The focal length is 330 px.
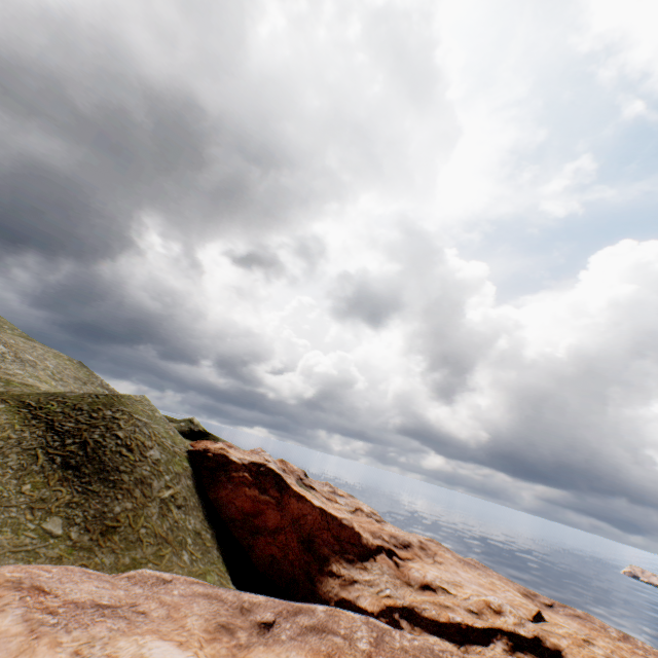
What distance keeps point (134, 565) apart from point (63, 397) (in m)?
20.4

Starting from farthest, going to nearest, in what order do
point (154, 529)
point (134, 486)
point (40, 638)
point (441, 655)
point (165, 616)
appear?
1. point (134, 486)
2. point (154, 529)
3. point (441, 655)
4. point (165, 616)
5. point (40, 638)

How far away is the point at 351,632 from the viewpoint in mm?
21391

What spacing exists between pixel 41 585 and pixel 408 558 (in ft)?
130

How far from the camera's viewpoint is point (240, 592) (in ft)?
74.6

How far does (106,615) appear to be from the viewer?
16.5m

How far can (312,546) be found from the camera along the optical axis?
117 feet

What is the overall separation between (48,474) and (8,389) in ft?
57.8

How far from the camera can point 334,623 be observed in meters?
21.8

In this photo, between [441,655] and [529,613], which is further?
[529,613]

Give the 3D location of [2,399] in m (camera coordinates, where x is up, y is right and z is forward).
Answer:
(-6.79, -31.47, 31.72)

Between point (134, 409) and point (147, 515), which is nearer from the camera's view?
point (147, 515)

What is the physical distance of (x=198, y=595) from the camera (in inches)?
822

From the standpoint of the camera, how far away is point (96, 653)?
14359mm

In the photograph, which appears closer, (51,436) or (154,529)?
(154,529)

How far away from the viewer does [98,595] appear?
1755 cm

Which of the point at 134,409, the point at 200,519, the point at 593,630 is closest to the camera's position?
the point at 200,519

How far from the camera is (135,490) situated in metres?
28.1

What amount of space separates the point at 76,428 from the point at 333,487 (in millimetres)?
42354

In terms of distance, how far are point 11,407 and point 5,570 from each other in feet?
64.6

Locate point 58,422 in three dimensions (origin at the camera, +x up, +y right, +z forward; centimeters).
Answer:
(-858, -2497, 3033)

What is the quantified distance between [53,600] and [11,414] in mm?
20555

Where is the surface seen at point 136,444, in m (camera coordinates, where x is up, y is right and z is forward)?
(-11.33, -18.88, 32.22)
